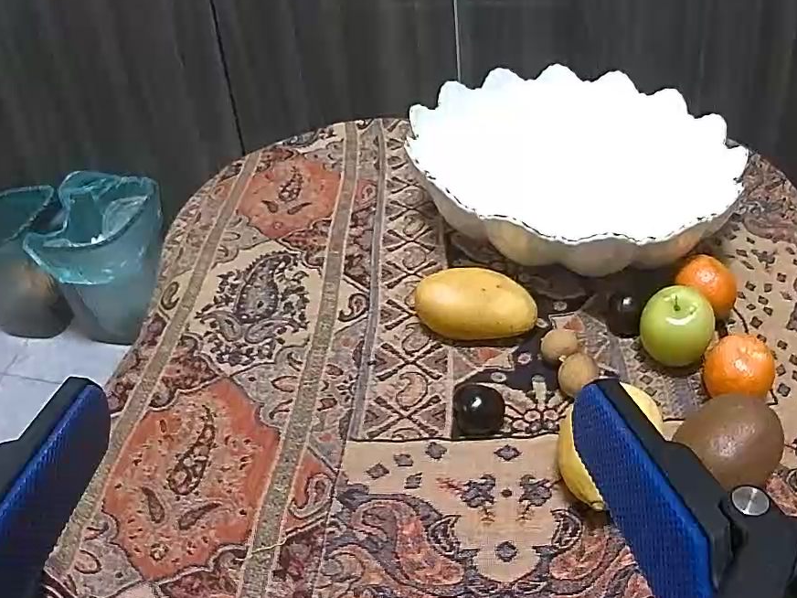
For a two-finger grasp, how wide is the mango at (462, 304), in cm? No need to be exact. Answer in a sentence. From the image, the width of the mango at (462, 304) is estimated at 4 centimeters.
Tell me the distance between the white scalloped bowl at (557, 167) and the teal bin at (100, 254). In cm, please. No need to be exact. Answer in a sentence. Going straight from the white scalloped bowl at (557, 167) to the teal bin at (100, 254) covers 80 centimeters.
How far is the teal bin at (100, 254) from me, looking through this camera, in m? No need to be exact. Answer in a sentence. The teal bin at (100, 254) sits 0.96 meters from the camera.
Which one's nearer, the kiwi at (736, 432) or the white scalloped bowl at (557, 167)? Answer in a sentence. Of the kiwi at (736, 432) and the white scalloped bowl at (557, 167), nearest the camera position is the kiwi.
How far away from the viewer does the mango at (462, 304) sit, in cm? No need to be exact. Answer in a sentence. The mango at (462, 304) appears at a camera distance of 33 centimeters.
